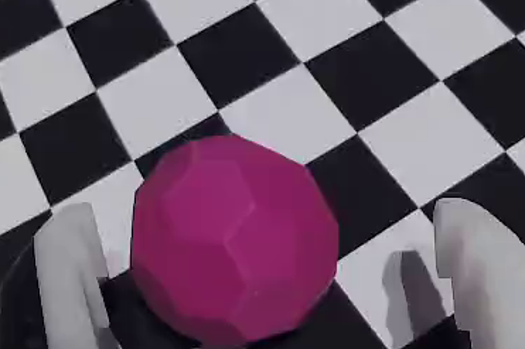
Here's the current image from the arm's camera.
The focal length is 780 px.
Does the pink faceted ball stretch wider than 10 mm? Yes.
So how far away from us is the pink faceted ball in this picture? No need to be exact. 105 mm.
